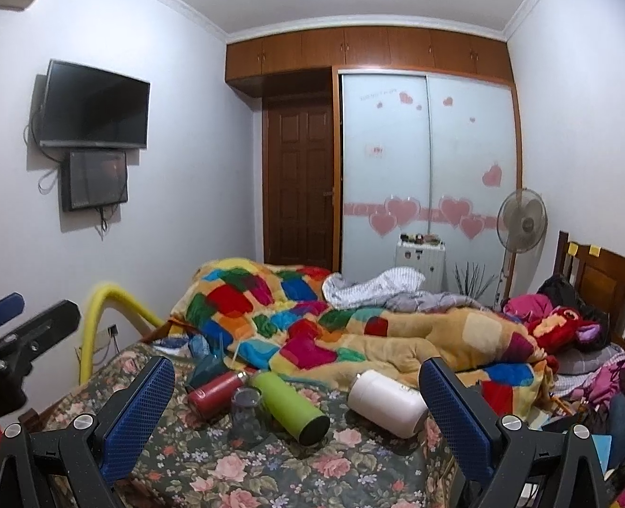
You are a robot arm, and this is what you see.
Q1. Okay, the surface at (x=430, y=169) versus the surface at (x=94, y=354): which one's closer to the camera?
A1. The surface at (x=94, y=354)

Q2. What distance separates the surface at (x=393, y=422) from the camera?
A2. About 0.41 m

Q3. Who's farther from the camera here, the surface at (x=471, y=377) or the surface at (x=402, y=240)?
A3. The surface at (x=402, y=240)

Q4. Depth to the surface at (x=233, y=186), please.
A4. About 2.71 m

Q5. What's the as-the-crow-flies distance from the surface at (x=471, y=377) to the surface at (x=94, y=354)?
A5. About 1.71 m

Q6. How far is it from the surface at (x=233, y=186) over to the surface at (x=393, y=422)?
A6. About 2.64 m

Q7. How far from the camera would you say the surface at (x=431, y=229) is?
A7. About 2.21 m

